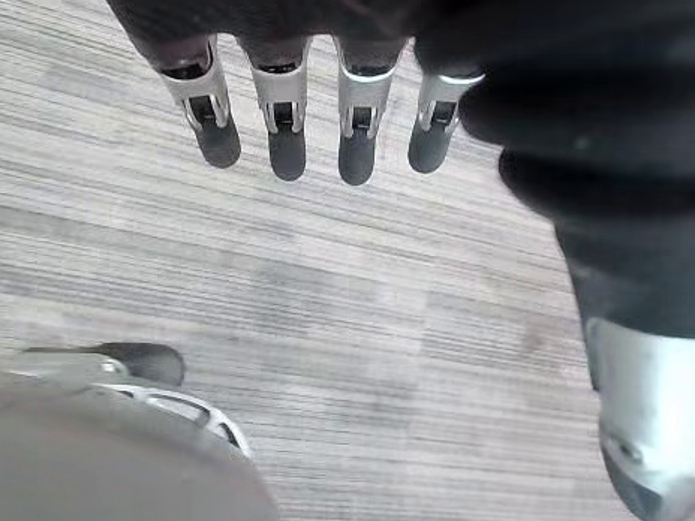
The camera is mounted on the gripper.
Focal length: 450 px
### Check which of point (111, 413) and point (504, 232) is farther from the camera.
point (504, 232)

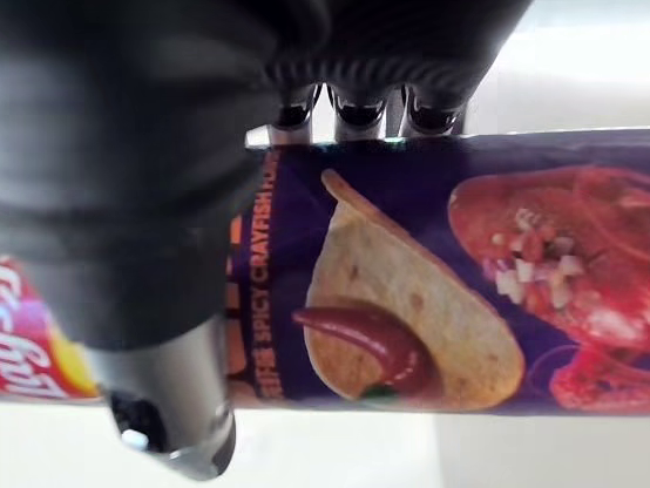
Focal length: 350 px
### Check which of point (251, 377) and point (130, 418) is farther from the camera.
point (251, 377)

